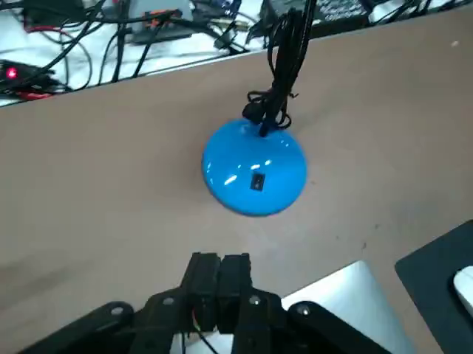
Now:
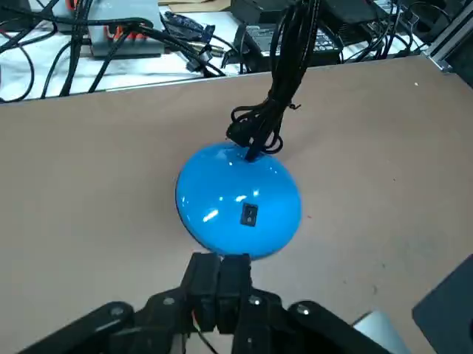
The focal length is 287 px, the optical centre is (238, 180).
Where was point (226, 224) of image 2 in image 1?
[239, 189]
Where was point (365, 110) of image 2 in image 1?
[387, 79]
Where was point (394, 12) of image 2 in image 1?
out of view
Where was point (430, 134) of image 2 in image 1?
[457, 101]
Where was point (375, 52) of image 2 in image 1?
[413, 9]
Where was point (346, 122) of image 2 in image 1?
[364, 93]
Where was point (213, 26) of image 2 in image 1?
[239, 0]
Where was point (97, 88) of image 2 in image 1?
[140, 72]
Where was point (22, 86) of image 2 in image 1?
[84, 75]
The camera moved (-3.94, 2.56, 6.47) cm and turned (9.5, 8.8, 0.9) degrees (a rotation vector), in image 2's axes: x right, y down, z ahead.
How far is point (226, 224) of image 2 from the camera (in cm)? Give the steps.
Match in image 1: (239, 189)
Lens distortion: small
With the camera's turn undone = (239, 189) rotated by (-9.5, -8.8, -0.9) degrees = (195, 238)
Parallax in x = 195 - 226 = -31 px
Pixels from centre = 195 - 238 = -43 px
Depth = (focal length * move right - pixels from centre * move ahead) / parallax = (287 * (-3.94) - (-43) * 6.47) / (-31) = (-1130.78 - (-278.21)) / (-31) = -852.57 / (-31) = 27.5 cm
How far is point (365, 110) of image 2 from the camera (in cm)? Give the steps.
Match in image 1: (387, 79)
Lens distortion: small
With the camera's turn undone = (387, 79) rotated by (-9.5, -8.8, -0.9) degrees = (329, 133)
Parallax in x = 329 - 365 = -36 px
Pixels from centre = 329 - 238 = 91 px
Depth = (focal length * move right - pixels from centre * move ahead) / parallax = (287 * (-3.94) - 91 * 6.47) / (-36) = (-1130.78 - 588.77) / (-36) = -1719.55 / (-36) = 47.8 cm
